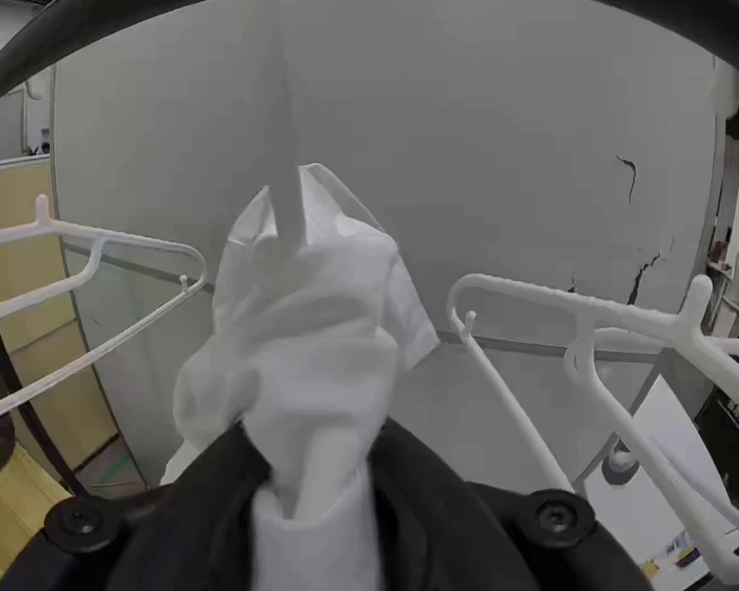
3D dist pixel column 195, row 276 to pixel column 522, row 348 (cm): 47.1
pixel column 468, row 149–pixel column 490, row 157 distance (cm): 2.4
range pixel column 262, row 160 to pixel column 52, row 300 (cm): 116.0
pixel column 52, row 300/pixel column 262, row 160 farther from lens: pixel column 52, row 300
